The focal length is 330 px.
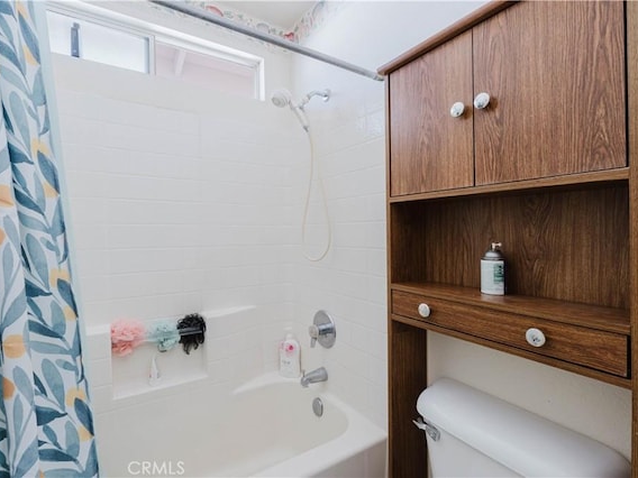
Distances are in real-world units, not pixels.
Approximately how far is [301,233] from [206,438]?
1168mm

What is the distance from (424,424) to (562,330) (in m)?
0.56

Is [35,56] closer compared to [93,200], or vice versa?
[35,56]

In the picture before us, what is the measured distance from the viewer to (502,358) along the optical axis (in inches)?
39.3

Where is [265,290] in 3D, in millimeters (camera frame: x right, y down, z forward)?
(-317, 301, 1960)

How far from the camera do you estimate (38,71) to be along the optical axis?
0.63m

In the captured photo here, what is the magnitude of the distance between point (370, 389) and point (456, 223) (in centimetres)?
81

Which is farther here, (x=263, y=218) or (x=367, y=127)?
(x=263, y=218)

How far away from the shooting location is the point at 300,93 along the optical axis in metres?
1.98

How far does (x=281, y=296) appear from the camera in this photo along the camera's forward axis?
6.58ft

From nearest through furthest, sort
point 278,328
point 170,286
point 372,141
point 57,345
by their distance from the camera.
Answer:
point 57,345
point 372,141
point 170,286
point 278,328

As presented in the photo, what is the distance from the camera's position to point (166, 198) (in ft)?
5.47

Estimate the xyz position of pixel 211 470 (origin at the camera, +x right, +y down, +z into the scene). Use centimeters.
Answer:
(-53, 115, 164)

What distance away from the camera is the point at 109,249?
1534 millimetres

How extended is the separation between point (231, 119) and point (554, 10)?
154cm

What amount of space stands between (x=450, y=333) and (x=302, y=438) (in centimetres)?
121

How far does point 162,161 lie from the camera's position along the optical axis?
1.66 meters

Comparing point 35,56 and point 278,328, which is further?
point 278,328

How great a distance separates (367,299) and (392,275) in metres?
0.38

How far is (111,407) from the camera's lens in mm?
1467

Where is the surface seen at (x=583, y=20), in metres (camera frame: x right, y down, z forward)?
(0.50, -0.41, 0.64)

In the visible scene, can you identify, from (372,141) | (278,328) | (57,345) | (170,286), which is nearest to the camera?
(57,345)

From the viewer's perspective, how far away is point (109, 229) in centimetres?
154
